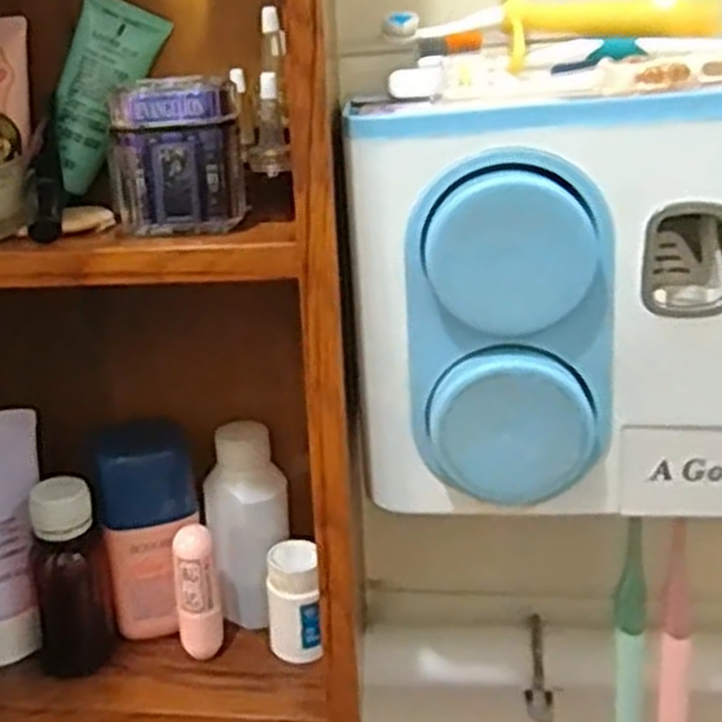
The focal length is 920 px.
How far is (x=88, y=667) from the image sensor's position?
1.558 feet

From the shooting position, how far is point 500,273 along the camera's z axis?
14.79 inches

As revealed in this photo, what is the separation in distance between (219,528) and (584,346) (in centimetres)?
20.8

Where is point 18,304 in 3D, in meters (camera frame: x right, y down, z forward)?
(-0.184, -0.030, 0.474)

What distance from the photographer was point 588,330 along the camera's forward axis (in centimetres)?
38.8

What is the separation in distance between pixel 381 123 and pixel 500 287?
0.081 m

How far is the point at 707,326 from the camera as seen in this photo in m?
0.394

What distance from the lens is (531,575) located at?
0.547m

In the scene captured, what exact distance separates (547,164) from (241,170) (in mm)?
126

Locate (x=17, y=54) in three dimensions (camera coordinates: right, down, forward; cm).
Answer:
(-16.7, -14.9, 41.5)

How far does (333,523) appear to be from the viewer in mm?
410

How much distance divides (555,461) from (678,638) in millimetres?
118

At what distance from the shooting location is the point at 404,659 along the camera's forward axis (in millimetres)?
523

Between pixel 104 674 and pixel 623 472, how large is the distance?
266 millimetres

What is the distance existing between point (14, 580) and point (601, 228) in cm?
32.8

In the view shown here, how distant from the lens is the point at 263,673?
1.556 feet

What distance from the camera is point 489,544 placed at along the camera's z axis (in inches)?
21.65

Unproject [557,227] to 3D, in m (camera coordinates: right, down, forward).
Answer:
(0.074, -0.053, 0.370)
